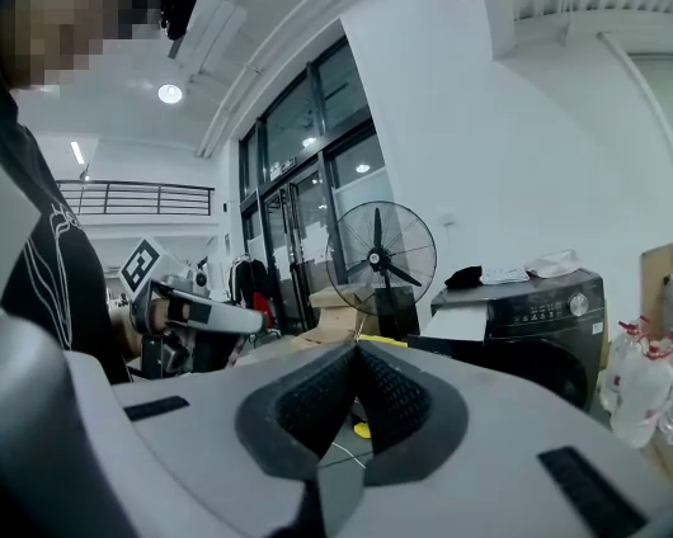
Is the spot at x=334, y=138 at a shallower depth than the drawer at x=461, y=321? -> No
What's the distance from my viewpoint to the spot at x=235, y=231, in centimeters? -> ~424.5 cm
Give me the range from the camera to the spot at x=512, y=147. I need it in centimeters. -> ~81.3 cm
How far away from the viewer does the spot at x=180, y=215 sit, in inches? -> ~163.8 in
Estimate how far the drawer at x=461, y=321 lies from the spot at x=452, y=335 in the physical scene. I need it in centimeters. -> ~10.1 cm
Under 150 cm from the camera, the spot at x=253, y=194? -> No
